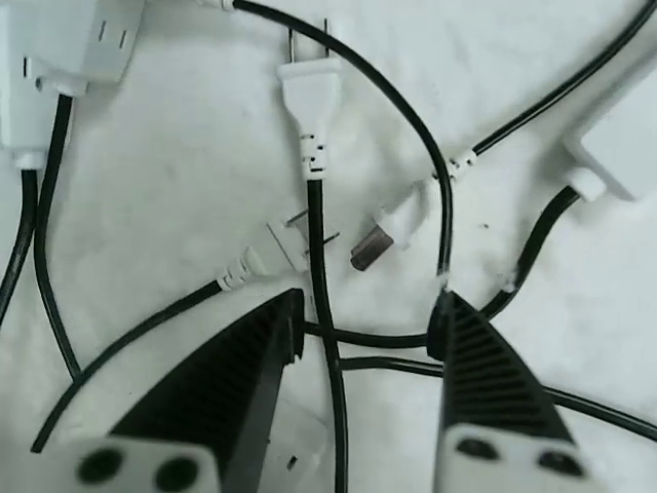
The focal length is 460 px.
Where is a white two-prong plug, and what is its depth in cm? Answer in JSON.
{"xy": [310, 98], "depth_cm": 15.4}
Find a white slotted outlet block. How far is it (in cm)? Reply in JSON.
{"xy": [67, 42], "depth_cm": 15.5}
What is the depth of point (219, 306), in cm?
18.9
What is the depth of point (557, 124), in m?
0.149
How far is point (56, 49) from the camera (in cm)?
15.5
